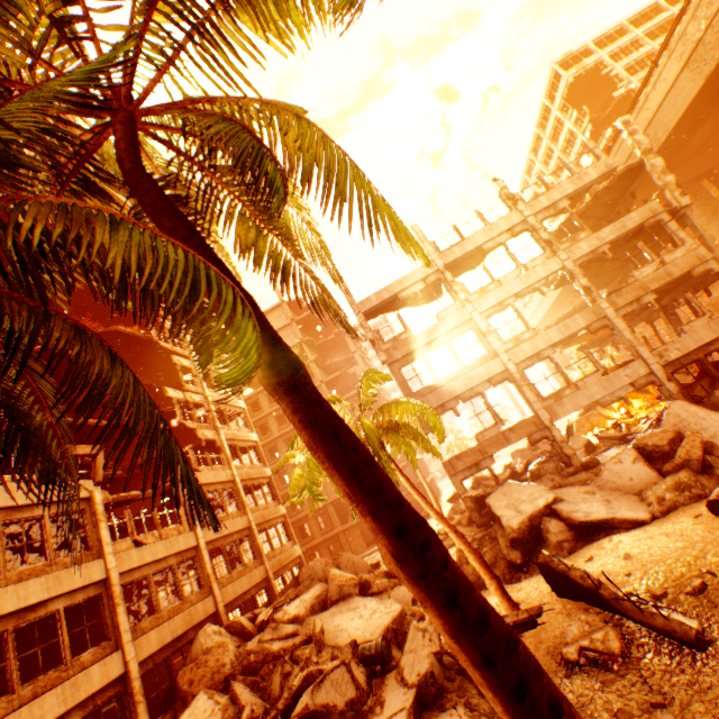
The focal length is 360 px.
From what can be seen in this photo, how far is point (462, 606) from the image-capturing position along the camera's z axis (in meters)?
2.13

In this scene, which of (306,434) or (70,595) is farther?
(70,595)

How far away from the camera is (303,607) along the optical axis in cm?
1497

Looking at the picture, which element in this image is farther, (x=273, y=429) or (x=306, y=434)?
(x=273, y=429)

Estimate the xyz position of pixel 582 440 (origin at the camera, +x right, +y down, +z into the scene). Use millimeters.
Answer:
(12222, 4464, 19703)

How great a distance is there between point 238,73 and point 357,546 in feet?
133

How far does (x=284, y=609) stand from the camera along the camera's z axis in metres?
14.9

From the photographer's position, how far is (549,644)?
26.3ft

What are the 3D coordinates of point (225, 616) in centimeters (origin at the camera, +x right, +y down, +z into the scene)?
(-624, 1194, 1672)

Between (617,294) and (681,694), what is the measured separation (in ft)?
50.2

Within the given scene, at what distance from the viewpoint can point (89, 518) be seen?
44.3ft

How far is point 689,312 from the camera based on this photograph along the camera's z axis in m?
49.3

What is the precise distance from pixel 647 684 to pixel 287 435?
39340mm

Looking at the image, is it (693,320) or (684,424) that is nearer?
(684,424)

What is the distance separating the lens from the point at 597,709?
19.6 ft

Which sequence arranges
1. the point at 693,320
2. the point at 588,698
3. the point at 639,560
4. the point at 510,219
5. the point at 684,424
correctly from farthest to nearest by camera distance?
the point at 510,219
the point at 693,320
the point at 684,424
the point at 639,560
the point at 588,698

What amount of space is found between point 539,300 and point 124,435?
193ft

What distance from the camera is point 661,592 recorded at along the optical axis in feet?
24.0

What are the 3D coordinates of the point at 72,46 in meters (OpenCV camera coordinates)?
(-3.08, -3.35, 3.85)

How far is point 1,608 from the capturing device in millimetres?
9891

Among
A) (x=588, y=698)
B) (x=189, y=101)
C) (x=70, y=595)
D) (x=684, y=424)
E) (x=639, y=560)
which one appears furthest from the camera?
(x=684, y=424)

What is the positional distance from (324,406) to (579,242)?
19.7 metres

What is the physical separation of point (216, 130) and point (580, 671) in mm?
10689
